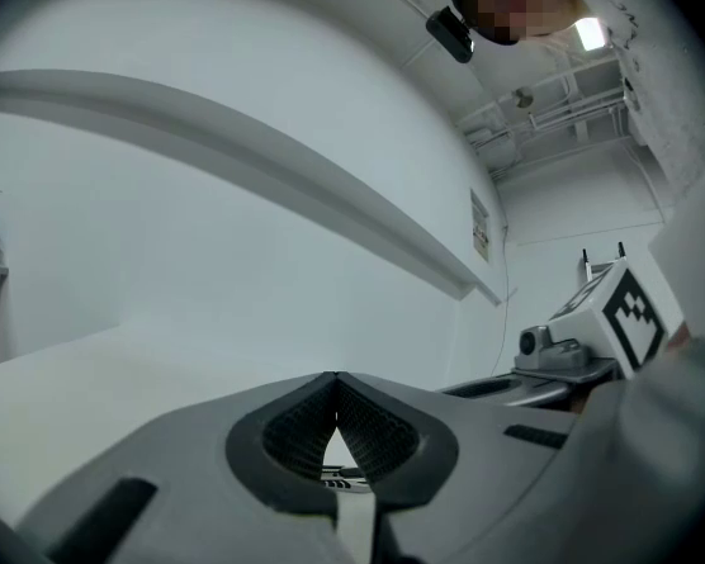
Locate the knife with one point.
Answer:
[342,477]

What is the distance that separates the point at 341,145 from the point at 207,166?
487 mm

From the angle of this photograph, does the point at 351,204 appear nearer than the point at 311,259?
No

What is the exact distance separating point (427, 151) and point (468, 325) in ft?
4.135

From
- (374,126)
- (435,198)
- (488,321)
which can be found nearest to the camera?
(374,126)

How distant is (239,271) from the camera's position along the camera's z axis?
54.3 centimetres

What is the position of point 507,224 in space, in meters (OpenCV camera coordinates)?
(1.803, -0.645, 1.864)

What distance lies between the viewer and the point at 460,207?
1.194 meters

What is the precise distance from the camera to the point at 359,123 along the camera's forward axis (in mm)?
692

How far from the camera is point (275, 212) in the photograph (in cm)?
62.6

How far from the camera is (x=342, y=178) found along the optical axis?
65.7cm

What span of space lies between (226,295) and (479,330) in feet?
5.740

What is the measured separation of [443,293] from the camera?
124.5 centimetres

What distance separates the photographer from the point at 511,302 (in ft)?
5.248

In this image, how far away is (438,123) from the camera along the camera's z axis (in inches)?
48.67

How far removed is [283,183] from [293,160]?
0.310ft

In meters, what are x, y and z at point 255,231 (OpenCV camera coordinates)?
(-0.323, -0.171, 0.581)
